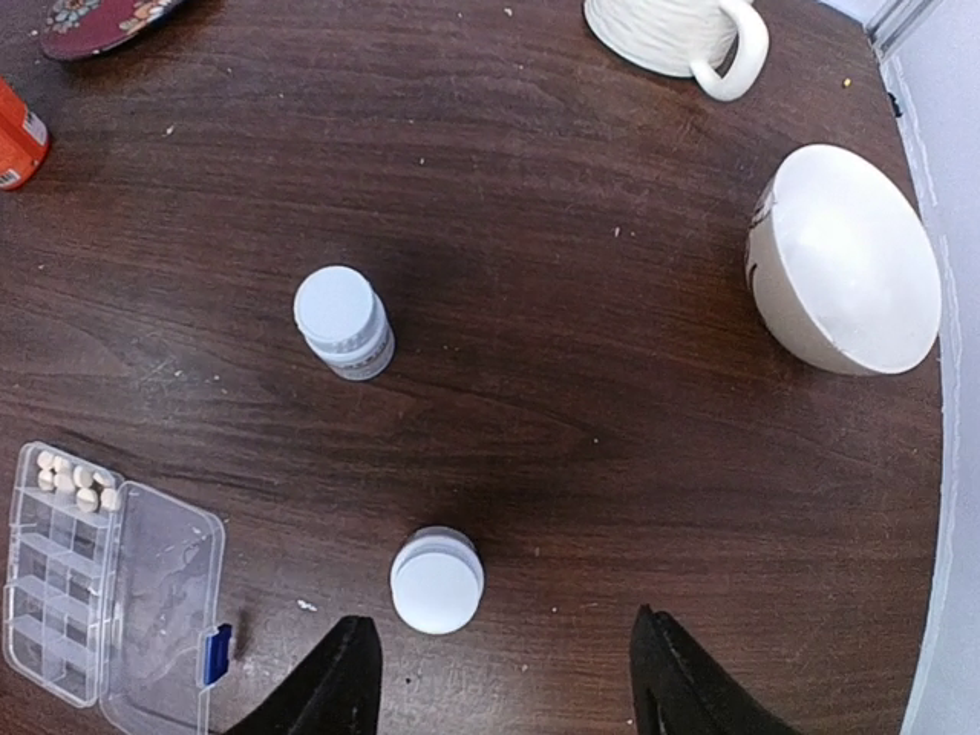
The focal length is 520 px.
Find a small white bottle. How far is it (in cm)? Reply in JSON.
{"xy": [342, 320], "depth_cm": 17.3}
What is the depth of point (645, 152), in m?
0.27
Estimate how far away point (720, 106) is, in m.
0.29
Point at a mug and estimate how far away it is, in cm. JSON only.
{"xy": [668, 37], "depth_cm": 25.3}
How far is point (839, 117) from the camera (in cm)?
30.3
